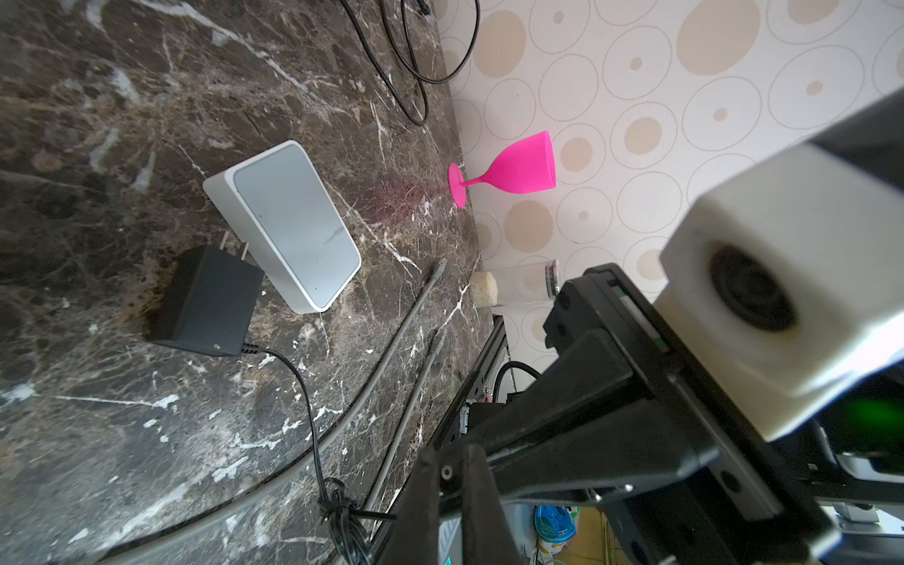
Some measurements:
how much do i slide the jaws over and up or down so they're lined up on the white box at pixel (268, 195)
11.2 cm left, 4.4 cm up
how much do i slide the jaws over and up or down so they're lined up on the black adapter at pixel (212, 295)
12.0 cm left, 0.9 cm up
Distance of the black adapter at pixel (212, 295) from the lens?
16.4 cm
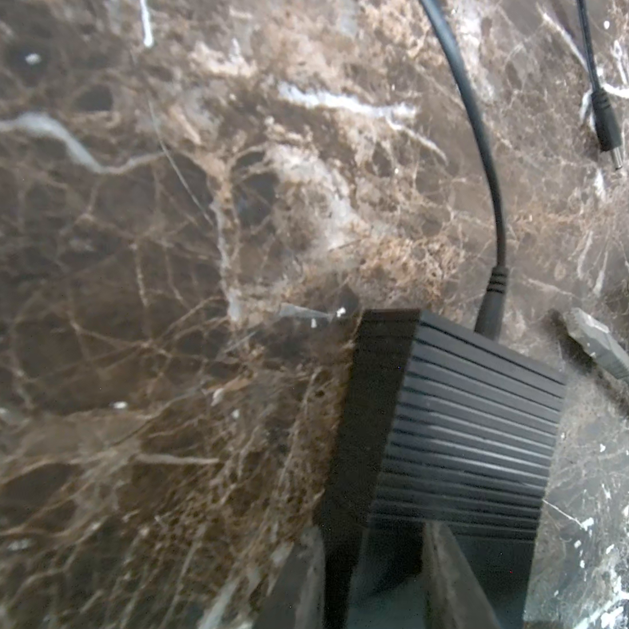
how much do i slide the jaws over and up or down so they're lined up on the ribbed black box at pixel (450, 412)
2.2 cm right, 2.5 cm up
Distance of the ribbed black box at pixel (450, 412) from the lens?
10.1 cm
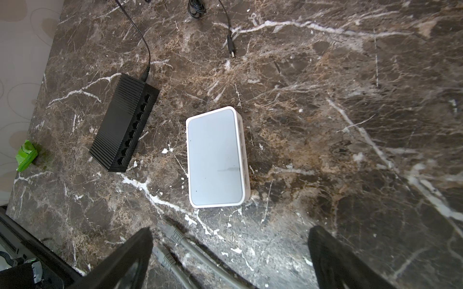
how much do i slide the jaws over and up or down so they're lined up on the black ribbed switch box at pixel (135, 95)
14.7 cm left, 3.5 cm up
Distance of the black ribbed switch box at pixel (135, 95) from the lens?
25.4 cm
